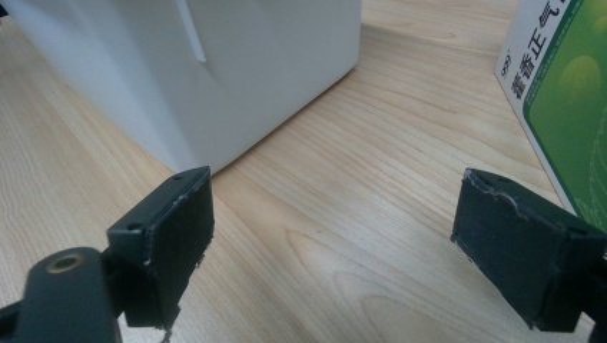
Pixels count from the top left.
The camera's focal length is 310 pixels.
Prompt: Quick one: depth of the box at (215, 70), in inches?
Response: About 5.6 in.

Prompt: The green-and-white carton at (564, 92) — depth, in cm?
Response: About 14.1 cm.

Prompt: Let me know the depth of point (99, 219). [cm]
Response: About 16.8 cm.

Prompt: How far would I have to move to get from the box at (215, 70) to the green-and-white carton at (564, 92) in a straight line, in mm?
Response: About 160 mm.

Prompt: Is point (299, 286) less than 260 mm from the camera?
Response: Yep.

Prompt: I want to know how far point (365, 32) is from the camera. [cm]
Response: About 28.2 cm.

